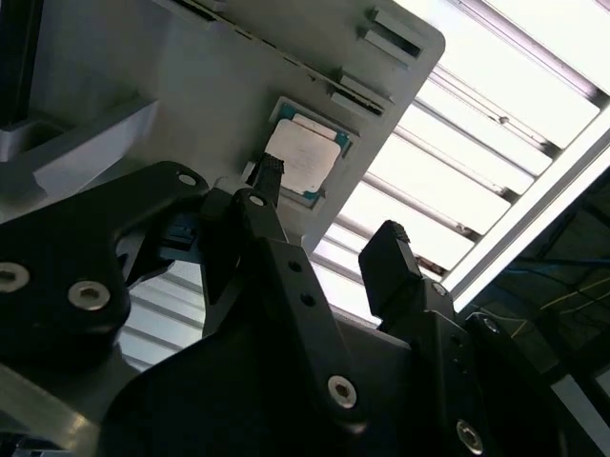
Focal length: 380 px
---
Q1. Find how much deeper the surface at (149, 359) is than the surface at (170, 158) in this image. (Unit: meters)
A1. The additional distance from the camera to the surface at (149, 359), beyond the surface at (170, 158), is 0.112 meters.

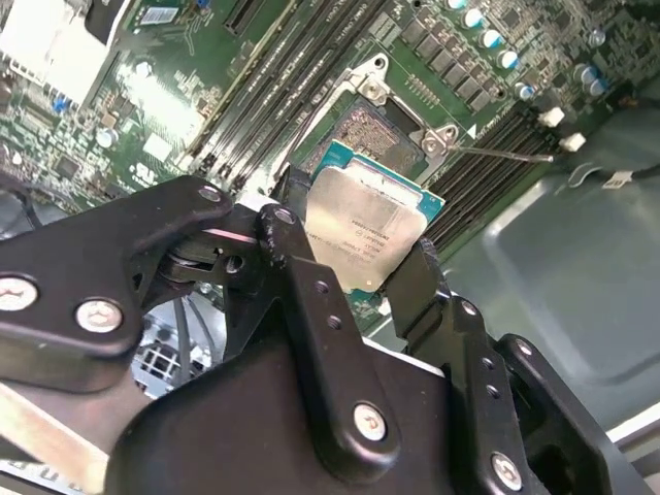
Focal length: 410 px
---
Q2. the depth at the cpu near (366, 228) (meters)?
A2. The cpu near (366, 228) has a depth from the camera of 0.145 meters.

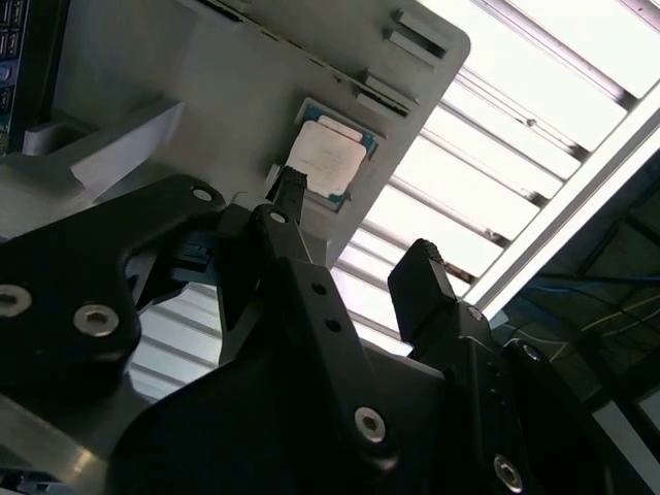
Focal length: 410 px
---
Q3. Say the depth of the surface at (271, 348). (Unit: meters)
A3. In camera coordinates, the surface at (271, 348) has a depth of 0.081 meters.

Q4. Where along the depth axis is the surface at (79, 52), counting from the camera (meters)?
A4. The surface at (79, 52) has a depth from the camera of 0.244 meters.

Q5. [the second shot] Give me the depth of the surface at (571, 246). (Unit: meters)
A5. The surface at (571, 246) has a depth from the camera of 0.206 meters.

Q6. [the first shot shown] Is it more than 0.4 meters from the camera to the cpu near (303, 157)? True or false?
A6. false

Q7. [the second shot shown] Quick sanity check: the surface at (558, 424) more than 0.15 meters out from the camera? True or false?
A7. false

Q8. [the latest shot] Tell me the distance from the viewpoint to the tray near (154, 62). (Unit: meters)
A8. Measured from the camera, the tray near (154, 62) is 0.246 meters away.

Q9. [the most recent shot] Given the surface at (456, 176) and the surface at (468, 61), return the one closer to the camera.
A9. For the surface at (456, 176) versus the surface at (468, 61), closer to the camera is the surface at (468, 61).

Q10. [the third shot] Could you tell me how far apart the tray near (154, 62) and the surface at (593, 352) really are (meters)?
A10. The real-world distance between the tray near (154, 62) and the surface at (593, 352) is approximately 1.527 meters.

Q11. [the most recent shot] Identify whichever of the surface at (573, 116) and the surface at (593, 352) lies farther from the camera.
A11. From the camera's viewpoint, the farther of the surface at (573, 116) and the surface at (593, 352) is the surface at (593, 352).

